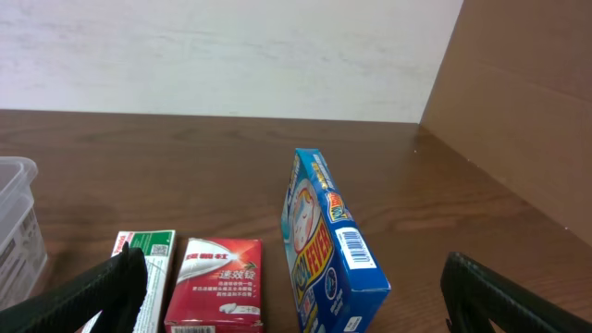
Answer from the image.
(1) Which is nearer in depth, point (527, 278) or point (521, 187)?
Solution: Point (527, 278)
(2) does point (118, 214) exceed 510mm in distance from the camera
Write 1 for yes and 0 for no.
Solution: 0
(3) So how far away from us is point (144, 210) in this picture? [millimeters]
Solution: Roughly 347mm
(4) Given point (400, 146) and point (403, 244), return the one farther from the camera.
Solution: Point (400, 146)
